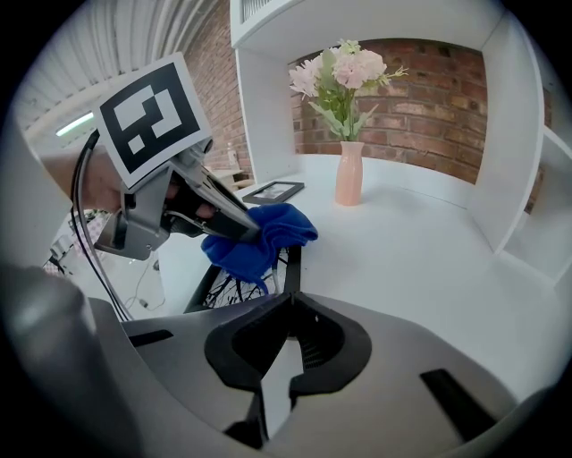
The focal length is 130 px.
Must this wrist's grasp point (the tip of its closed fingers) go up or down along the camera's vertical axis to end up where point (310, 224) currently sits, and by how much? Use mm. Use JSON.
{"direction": "up", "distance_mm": 59}

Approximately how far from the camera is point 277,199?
312mm

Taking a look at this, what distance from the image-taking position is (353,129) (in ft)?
0.636

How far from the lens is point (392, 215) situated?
236 millimetres

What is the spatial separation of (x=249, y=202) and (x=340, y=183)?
22.5 cm

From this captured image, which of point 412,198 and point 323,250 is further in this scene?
point 412,198

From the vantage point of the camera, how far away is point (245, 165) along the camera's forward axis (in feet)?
3.215

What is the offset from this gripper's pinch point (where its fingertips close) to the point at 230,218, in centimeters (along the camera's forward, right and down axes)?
(1.2, -5.0, -6.3)

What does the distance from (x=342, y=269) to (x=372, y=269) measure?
0.119 feet

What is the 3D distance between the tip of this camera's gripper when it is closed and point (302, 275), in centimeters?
4.6

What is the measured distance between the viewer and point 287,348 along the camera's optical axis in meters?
0.090

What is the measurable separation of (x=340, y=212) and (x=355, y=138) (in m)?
0.146

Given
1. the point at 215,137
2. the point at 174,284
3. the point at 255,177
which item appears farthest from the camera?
the point at 215,137

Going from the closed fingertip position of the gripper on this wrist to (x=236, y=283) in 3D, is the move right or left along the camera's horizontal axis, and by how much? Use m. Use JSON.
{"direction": "left", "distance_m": 0.056}

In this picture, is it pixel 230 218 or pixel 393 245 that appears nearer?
pixel 230 218

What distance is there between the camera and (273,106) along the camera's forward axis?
15.95 inches

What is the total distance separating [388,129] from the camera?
35.0 centimetres

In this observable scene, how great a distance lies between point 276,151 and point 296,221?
0.455m

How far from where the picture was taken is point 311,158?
0.534 m

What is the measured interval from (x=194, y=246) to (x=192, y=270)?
0.211 ft

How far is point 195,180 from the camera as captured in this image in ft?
0.281

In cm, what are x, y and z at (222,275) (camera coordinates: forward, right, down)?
(15.0, -8.4, 5.7)

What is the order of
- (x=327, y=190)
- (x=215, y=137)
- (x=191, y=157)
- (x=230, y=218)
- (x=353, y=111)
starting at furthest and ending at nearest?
1. (x=215, y=137)
2. (x=327, y=190)
3. (x=353, y=111)
4. (x=230, y=218)
5. (x=191, y=157)

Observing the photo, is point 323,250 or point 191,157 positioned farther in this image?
point 323,250

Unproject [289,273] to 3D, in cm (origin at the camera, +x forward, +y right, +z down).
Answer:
(14.3, -0.3, 4.8)

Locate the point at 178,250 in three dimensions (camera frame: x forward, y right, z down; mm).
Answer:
(205, -210, 39)

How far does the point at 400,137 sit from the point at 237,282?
24.14 inches
